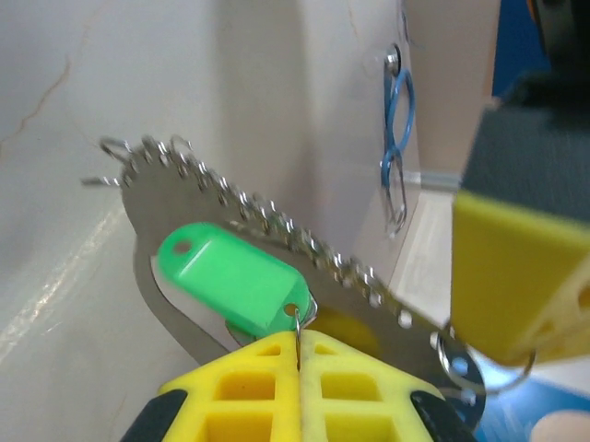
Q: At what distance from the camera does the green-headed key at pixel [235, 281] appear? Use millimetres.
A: Roughly 107mm
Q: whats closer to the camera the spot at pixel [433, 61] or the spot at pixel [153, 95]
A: The spot at pixel [153, 95]
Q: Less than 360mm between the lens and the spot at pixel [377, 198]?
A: No
